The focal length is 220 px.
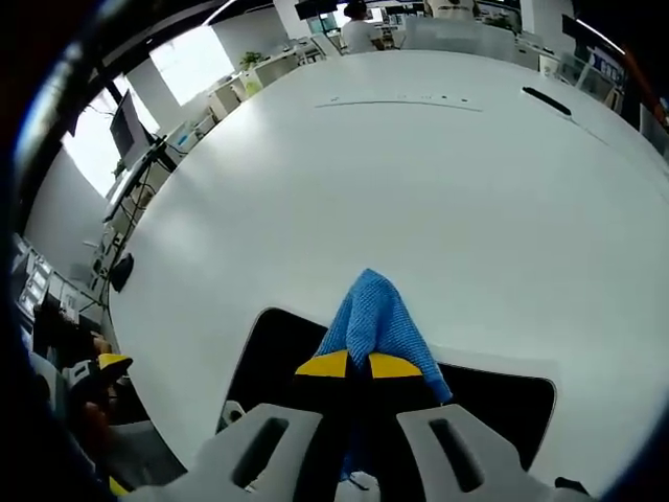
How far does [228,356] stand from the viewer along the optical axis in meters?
0.153

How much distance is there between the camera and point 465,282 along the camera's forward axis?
13.5 cm

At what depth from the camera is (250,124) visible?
1.383 ft

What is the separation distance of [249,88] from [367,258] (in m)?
4.029

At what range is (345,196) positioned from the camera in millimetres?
205

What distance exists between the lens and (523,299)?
116 millimetres

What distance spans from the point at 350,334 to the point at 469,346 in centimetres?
7.8

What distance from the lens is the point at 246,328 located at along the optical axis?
0.532ft

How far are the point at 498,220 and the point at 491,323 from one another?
3.42 inches

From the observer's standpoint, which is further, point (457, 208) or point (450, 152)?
point (450, 152)

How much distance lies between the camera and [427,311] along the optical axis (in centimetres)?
13.4

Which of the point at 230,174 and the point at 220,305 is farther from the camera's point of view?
the point at 230,174

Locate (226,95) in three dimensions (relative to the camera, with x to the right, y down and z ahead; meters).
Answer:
(-2.361, -3.123, 3.003)

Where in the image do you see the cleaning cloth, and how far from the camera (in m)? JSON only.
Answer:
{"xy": [374, 319], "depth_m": 0.109}

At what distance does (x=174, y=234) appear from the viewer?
0.278 metres

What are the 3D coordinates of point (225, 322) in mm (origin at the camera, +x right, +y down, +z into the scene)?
(-109, 62, 171)

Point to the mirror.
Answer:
(502, 403)

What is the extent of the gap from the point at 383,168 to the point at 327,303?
145mm
